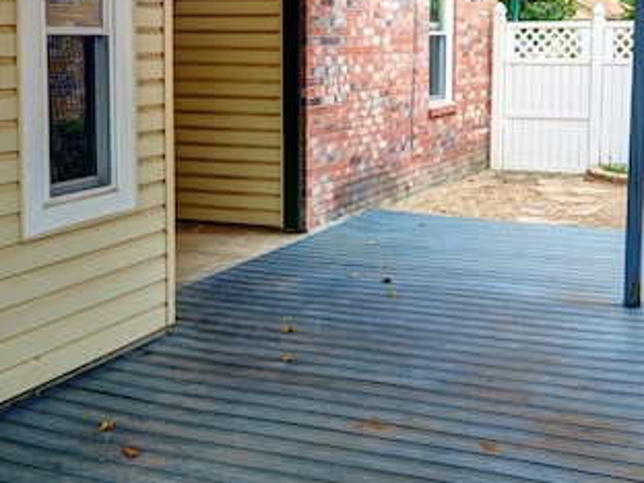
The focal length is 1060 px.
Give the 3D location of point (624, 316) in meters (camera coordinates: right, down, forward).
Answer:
(1.67, 0.42, 5.81)

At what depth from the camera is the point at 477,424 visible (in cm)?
421

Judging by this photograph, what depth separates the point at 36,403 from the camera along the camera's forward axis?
14.6 ft

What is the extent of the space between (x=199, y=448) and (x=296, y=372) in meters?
0.96

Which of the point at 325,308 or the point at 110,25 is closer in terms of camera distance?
the point at 110,25

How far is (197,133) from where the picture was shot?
8.41 m

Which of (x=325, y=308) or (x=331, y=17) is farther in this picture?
(x=331, y=17)

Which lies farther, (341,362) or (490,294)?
(490,294)

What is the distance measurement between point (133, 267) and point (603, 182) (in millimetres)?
7678

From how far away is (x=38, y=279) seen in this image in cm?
452

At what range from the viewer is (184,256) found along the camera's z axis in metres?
7.31

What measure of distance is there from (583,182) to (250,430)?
8308mm

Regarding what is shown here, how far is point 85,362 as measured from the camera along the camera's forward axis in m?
4.89

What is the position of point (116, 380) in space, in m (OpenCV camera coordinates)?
(-0.90, 0.61, 4.75)

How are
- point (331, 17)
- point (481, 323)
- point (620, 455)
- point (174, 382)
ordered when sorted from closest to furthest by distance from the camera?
point (620, 455) < point (174, 382) < point (481, 323) < point (331, 17)

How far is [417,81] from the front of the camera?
33.9ft

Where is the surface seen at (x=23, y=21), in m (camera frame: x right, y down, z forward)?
(-1.17, -0.87, 4.23)

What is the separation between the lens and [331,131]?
8.49 metres

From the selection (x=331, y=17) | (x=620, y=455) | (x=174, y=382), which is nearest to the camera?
(x=620, y=455)

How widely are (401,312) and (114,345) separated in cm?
163

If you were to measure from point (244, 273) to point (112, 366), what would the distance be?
196 centimetres

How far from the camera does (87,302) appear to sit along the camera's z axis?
16.0ft

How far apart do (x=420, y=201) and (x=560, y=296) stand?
3987 mm
